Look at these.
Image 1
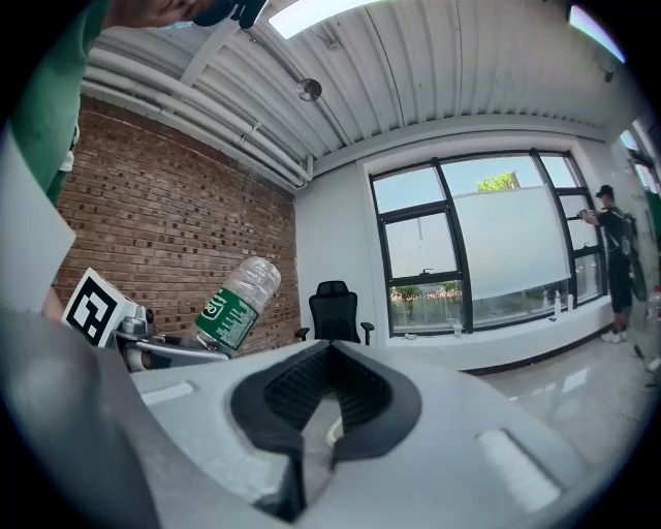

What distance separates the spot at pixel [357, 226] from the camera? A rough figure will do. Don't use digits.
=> six feet
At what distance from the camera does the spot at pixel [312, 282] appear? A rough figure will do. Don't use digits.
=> seven feet
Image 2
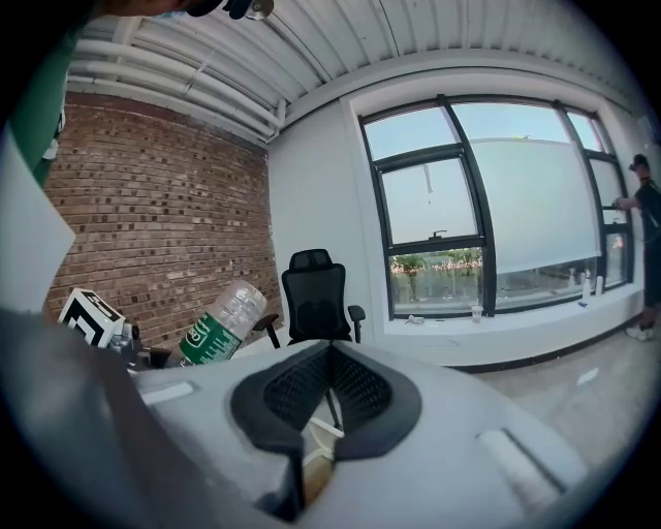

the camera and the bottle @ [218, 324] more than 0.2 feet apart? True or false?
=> true
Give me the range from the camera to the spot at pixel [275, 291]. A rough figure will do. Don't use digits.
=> five feet
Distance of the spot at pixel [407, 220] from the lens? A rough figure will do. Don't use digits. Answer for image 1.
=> six feet
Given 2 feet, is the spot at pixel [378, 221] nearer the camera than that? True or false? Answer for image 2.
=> false
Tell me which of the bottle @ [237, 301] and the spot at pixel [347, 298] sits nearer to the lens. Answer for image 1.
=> the bottle @ [237, 301]
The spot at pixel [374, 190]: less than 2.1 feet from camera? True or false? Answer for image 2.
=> false
